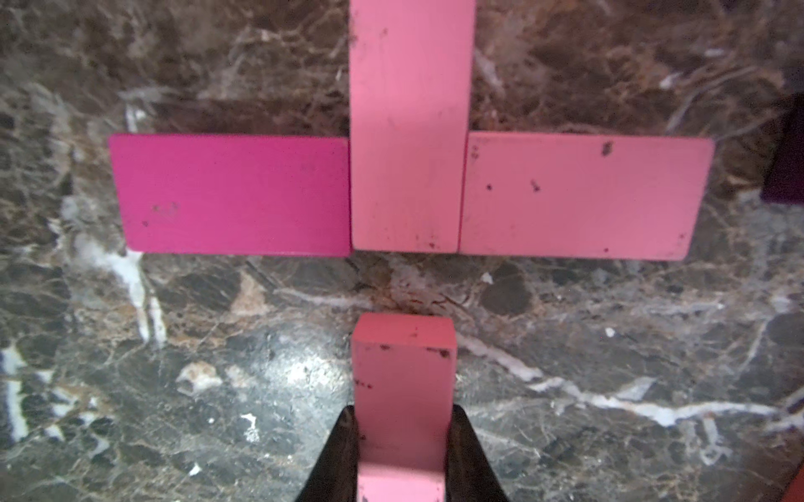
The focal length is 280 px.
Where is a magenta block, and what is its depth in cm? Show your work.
Location: (230, 195)
Endpoints: (117, 192), (350, 197)
Apparent size = sqrt((350 - 117)^2 + (197 - 192)^2) = 233 px
Real size: about 6.0 cm
Distance from the camera = focal length * real size / apparent size = 280 * 6.0 / 233 = 7.2 cm
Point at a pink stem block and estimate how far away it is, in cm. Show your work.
Location: (411, 130)
Endpoints: (350, 123), (468, 126)
Apparent size = sqrt((468 - 350)^2 + (126 - 123)^2) = 118 px
Real size: about 2.9 cm
Distance from the camera = focal length * real size / apparent size = 280 * 2.9 / 118 = 6.9 cm
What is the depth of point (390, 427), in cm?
8.3
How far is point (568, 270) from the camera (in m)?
0.092
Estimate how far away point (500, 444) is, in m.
0.107
